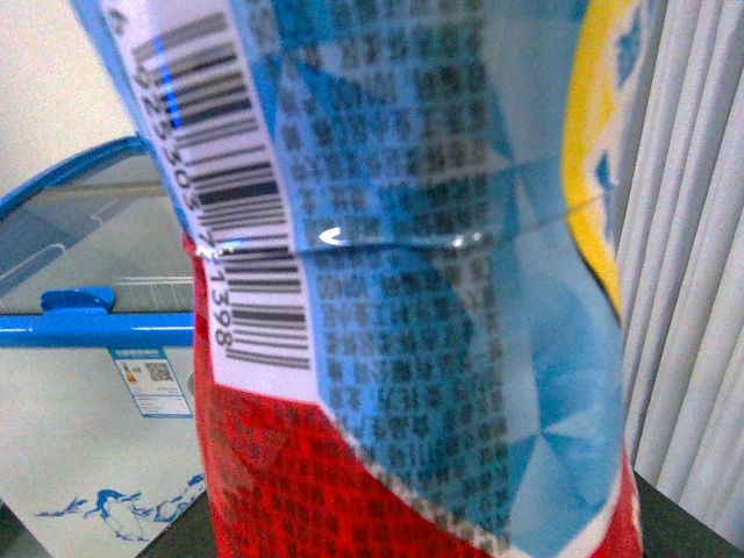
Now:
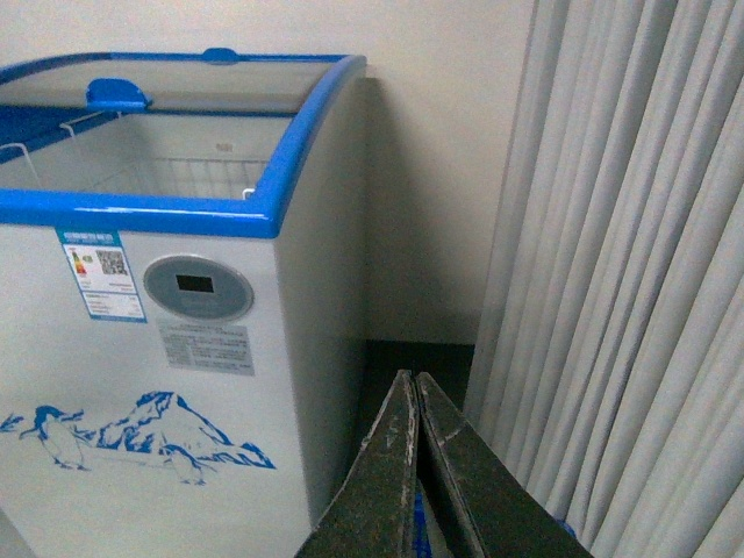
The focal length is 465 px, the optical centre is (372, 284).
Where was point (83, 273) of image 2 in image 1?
[133, 381]
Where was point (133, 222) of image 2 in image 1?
[174, 338]
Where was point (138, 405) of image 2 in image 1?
[190, 484]
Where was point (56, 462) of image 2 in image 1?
[117, 535]
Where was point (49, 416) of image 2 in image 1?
[110, 498]
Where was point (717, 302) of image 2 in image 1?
[710, 367]
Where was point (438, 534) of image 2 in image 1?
on the gripper
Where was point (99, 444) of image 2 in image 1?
[156, 519]
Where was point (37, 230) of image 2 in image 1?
[91, 350]
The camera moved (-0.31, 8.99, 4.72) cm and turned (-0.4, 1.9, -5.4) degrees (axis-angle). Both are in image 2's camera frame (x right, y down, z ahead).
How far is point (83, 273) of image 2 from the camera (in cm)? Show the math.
Same point in image 1: (133, 381)
Lens distortion: small
With the camera's turn undone = (133, 381) rotated by (0.4, -1.9, 5.4) degrees = (105, 355)
Shift in y = 355 - 273 = 82 px
Pixels from centre = 355 - 284 = 71 px
Depth = (focal length · move down - pixels from centre · move ahead) / shift = (465 · 8.99 - 71 · 4.72) / 82 = (4180.35 - 335.12) / 82 = 3845.23 / 82 = 46.9 cm
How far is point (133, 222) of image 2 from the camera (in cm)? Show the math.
Same point in image 1: (174, 338)
Lens distortion: small
With the camera's turn undone = (174, 338) rotated by (0.4, -1.9, 5.4) degrees = (152, 316)
Shift in y = 316 - 222 = 94 px
Pixels from centre = 316 - 284 = 32 px
Depth = (focal length · move down - pixels from centre · move ahead) / shift = (465 · 8.99 - 32 · 4.72) / 94 = (4180.35 - 151.04) / 94 = 4029.31 / 94 = 42.9 cm
